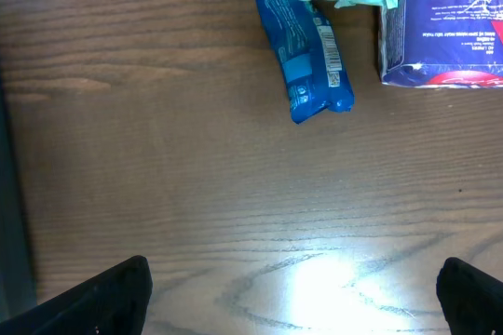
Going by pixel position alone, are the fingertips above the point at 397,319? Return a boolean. True
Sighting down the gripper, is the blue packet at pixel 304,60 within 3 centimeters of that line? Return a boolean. False
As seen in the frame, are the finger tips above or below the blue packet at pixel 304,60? Below
